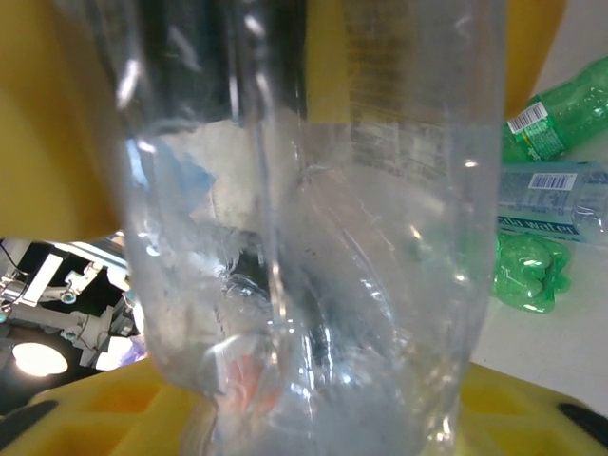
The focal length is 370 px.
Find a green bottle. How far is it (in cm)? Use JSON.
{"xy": [564, 116], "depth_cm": 32.7}
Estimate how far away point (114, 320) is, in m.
1.28
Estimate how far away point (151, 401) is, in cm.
6.6
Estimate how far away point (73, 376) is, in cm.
109.4
